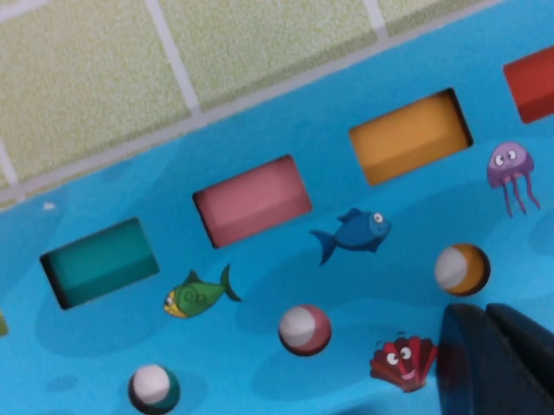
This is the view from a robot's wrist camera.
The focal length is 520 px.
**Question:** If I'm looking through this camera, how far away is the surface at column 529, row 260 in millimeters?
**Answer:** It's roughly 120 mm from the lens.

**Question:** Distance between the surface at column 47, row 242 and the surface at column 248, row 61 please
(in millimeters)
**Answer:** They're about 65 mm apart.

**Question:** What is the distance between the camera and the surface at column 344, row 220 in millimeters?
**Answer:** Roughly 121 mm from the viewpoint.

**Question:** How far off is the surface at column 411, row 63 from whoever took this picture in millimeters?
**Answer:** I'd estimate 120 mm.

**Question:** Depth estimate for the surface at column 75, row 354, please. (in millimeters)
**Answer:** 125 mm, roughly.

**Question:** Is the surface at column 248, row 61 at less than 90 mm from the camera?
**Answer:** No

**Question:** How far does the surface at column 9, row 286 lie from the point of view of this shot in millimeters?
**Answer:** The depth is 125 mm.

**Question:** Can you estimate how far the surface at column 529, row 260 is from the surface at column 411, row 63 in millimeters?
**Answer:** Around 52 mm.

